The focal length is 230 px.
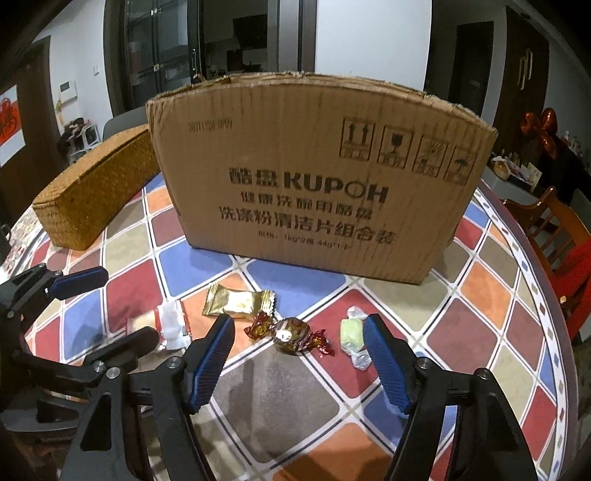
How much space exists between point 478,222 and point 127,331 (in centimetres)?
45.3

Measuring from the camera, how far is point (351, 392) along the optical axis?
13.2 cm

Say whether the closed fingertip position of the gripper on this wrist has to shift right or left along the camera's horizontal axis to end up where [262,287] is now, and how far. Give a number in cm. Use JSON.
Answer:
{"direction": "left", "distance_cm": 3.2}

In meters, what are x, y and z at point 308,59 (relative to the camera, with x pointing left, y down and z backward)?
(-0.052, -1.011, -0.857)

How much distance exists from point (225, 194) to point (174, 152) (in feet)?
0.167

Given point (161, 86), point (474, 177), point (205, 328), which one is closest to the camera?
point (474, 177)

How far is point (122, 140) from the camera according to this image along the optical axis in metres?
0.265

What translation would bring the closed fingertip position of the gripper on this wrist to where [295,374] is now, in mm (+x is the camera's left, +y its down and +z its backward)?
(3, 45, -12)

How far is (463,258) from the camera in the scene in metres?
0.218

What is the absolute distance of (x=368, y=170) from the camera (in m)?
0.120

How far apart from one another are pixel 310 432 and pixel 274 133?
183 millimetres

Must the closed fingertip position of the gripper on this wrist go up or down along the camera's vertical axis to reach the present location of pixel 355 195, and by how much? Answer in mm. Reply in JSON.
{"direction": "up", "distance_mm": 73}

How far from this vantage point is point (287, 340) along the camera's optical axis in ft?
0.471

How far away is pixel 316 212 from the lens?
5.99 inches

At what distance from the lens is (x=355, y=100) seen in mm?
92

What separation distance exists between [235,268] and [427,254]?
16.5 centimetres

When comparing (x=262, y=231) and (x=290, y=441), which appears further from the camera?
(x=262, y=231)

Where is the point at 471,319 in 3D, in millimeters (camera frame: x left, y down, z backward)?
(-164, 61, -165)

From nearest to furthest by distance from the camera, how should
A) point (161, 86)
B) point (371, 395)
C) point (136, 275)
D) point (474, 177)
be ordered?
1. point (474, 177)
2. point (371, 395)
3. point (136, 275)
4. point (161, 86)

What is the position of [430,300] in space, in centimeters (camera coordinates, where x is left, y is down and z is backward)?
(-12.1, 4.1, -18.2)

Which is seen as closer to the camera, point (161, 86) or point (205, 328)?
point (205, 328)

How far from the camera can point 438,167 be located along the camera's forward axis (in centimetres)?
10.6

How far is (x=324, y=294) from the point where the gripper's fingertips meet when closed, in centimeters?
6.1

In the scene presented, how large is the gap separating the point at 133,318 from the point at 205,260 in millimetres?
91

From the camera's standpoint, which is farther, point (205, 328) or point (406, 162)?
point (205, 328)

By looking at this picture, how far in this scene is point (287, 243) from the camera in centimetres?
18.3

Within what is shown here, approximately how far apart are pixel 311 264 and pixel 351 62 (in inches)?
47.59
